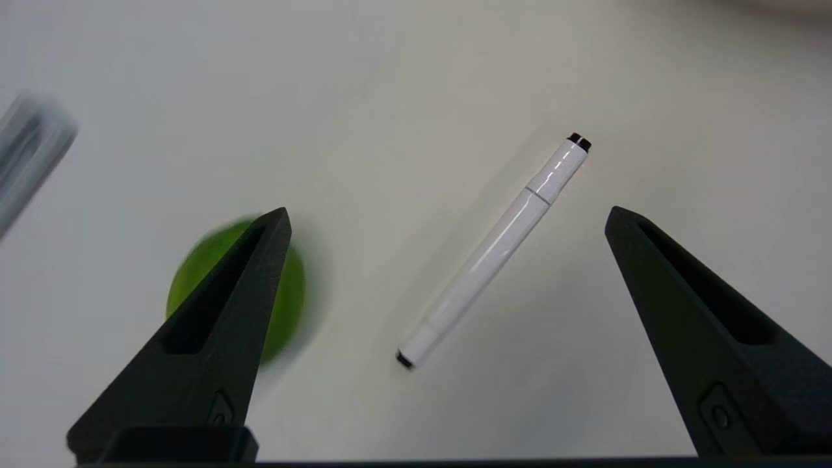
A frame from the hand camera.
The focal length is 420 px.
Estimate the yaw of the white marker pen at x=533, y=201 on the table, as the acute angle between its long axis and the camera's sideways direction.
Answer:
53 degrees.
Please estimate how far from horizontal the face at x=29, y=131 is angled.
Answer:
11 degrees.
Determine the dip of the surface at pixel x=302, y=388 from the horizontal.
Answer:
0 degrees.
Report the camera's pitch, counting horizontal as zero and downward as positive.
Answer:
78 degrees.
